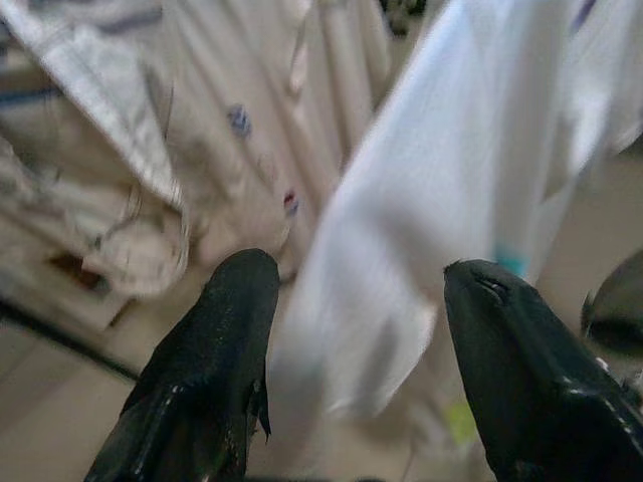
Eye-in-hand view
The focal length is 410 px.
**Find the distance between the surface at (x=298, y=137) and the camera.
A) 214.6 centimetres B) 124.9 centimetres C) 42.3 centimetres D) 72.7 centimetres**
D

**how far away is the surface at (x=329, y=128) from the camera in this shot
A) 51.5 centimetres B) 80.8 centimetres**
B

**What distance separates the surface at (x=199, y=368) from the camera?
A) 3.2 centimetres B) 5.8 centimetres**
B

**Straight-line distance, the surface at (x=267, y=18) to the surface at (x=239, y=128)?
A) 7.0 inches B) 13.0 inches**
A

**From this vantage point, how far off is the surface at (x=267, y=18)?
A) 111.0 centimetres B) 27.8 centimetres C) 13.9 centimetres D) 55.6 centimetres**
D

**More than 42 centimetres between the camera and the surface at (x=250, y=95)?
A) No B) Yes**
B

